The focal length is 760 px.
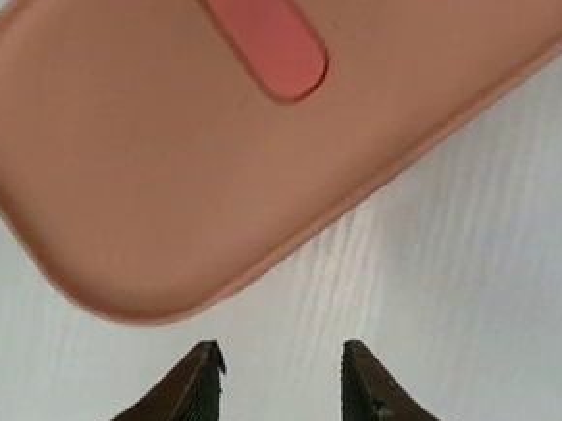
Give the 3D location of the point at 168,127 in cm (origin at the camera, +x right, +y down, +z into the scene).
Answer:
(-3.2, -2.3, 21.5)

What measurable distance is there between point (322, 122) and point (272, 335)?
0.094 metres

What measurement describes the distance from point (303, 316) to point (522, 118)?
9.8 cm

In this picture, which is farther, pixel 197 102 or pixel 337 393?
pixel 337 393

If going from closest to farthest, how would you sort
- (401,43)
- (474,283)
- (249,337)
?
(401,43)
(474,283)
(249,337)

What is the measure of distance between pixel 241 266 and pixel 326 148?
0.040 m

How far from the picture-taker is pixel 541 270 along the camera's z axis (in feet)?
0.786

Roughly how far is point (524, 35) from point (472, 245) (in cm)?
7.9

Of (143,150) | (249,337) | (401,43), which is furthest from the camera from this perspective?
(249,337)

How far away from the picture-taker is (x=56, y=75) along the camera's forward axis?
0.222 metres

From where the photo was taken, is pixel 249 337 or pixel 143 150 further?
pixel 249 337

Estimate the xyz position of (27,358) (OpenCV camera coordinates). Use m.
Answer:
(-0.099, 0.058, 0.295)

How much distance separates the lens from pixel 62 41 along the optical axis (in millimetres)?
221

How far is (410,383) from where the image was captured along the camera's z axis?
25.5cm

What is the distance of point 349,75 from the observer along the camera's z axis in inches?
7.90

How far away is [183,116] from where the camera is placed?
0.214 metres

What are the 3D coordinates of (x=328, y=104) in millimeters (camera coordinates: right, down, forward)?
(13, -28, 203)

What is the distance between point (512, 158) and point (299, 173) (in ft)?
0.248

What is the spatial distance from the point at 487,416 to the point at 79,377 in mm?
153

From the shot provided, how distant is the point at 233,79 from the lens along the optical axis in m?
0.209

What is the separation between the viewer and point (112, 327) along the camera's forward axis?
0.283 metres

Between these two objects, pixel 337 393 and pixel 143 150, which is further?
pixel 337 393

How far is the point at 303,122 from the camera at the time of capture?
205mm
